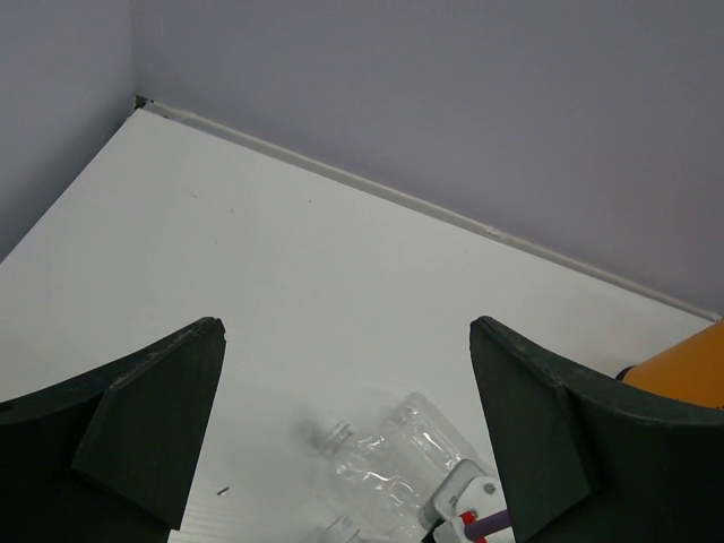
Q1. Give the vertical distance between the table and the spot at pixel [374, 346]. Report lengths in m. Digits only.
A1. 0.000

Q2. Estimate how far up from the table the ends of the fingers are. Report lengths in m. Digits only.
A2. 0.314

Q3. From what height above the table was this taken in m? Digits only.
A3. 0.435

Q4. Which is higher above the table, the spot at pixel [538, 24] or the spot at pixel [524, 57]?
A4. spot at pixel [538, 24]

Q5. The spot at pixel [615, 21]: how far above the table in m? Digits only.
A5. 0.334

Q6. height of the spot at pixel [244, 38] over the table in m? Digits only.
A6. 0.133

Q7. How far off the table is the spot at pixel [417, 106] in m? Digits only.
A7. 0.140

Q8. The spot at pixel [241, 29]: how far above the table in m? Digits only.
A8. 0.143

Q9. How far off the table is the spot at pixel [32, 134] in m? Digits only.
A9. 0.058

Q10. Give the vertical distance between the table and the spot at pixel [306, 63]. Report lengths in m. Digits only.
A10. 0.134

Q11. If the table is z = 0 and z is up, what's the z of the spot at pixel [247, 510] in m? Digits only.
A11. 0.000

